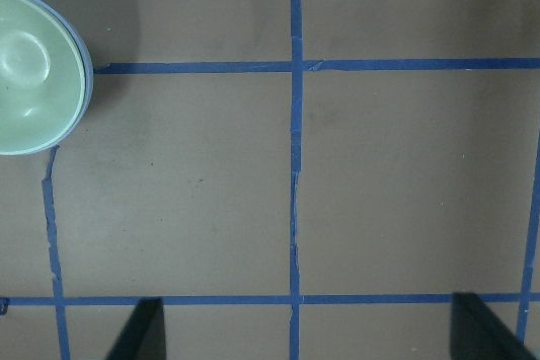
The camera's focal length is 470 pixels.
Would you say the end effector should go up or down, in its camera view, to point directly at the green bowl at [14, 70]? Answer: up
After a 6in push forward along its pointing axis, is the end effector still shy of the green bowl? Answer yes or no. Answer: yes
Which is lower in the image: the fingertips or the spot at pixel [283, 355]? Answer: the spot at pixel [283, 355]
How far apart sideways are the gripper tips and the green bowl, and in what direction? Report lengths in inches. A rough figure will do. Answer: left 10
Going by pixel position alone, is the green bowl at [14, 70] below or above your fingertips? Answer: above
